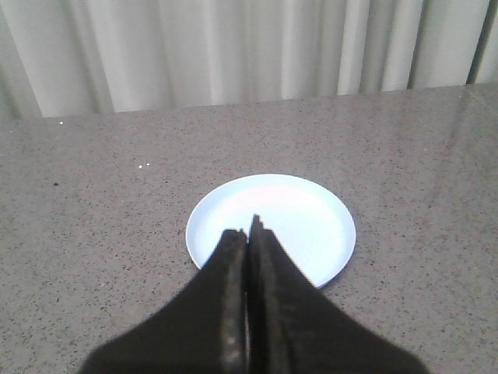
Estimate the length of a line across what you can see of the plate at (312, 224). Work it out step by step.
Physical size ≈ 18.6 cm
Edges: (192, 212), (354, 239)
Size in pixels = √((354 - 192)² + (239 - 212)²) = 164 px
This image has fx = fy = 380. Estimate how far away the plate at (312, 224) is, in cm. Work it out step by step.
Depth = focal length × physical size / size in pixels = 380 × 18.6 / 164 = 43.1 cm
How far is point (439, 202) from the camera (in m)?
0.464
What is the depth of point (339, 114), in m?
0.662
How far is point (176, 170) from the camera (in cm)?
55.6
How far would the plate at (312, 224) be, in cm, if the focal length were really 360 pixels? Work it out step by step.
Depth = focal length × physical size / size in pixels = 360 × 18.6 / 164 = 40.8 cm
